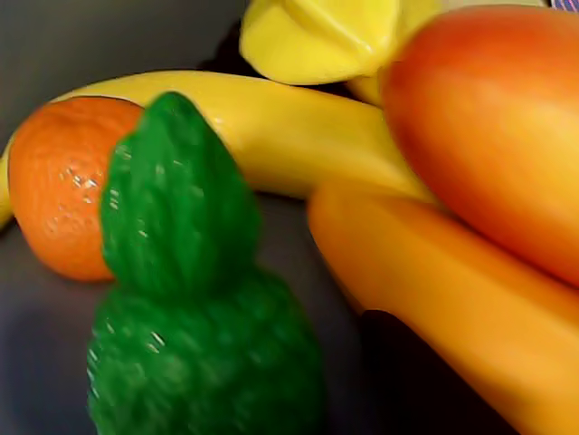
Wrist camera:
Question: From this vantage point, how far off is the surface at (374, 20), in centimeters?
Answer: Around 15.5 cm.

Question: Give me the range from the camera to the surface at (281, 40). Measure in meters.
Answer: Around 0.175 m.

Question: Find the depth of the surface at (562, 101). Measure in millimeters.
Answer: Around 96 mm.

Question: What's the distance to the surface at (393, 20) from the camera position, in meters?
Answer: Around 0.154 m.

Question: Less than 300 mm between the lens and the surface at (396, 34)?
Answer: Yep.

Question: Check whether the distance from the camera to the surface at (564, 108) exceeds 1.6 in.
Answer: Yep.

